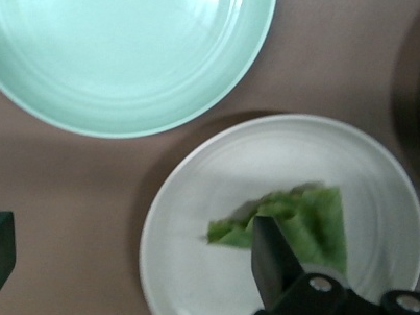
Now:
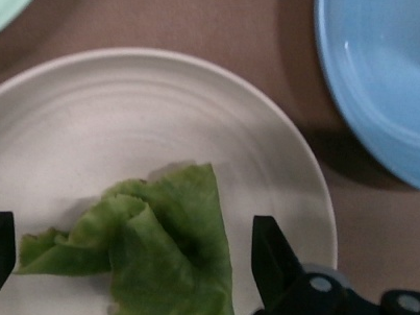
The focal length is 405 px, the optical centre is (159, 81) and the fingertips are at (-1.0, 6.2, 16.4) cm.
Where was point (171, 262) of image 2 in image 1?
[309, 249]
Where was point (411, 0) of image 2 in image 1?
out of view
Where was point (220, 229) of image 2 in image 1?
[341, 229]
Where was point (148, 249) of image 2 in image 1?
[295, 240]
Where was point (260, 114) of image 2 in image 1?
[373, 156]
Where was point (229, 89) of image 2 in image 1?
[353, 140]
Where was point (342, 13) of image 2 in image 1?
out of view
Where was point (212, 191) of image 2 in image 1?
[338, 206]
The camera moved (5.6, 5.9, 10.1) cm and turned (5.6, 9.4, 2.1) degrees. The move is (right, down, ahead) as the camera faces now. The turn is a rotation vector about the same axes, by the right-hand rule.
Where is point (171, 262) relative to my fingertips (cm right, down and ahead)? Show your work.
Same point in image 1: (309, 249)
Lens distortion: small
With the camera's turn undone = (309, 249) rotated by (-5.6, -9.4, -2.1) degrees = (249, 284)
Disparity in x = 249 - 171 = 78 px
Pixels from centre = 249 - 159 = 90 px
Depth = (focal length * move right - pixels from centre * move ahead) / disparity = (405 * 5.6 - 90 * 10.1) / 78 = (2268 - 909) / 78 = 1359 / 78 = 17.4 cm
Right of the camera = (x - centre x) * depth / focal length = (171 - 159) * 17.4 / 405 = 0.5 cm
Down from the camera = (y - centre y) * depth / focal length = (262 - 81) * 17.4 / 405 = 7.8 cm
From the fingertips = (right, down, depth) - fingertips = (0.5, 7.8, 17.4) - (-1.0, 6.2, 16.4) = (1.5, 1.6, 1.0) cm
If I closed now, would that point be between the fingertips? maybe
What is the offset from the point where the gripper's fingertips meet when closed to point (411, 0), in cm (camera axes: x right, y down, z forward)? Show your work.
Same point in image 1: out of view, so can't triangulate
Depth by eye ≈ 22.2 cm
Right of the camera = (x - centre x) * depth / focal length = (411 - 159) * 22.2 / 405 = 13.8 cm
Down from the camera = (y - centre y) * depth / focal length = (0 - 81) * 22.2 / 405 = -4.4 cm
From the fingertips = (right, down, depth) - fingertips = (13.8, -4.4, 22.2) - (-1.0, 6.2, 16.4) = (14.8, -10.6, 5.8) cm
If I closed now, would that point be between the fingertips? no
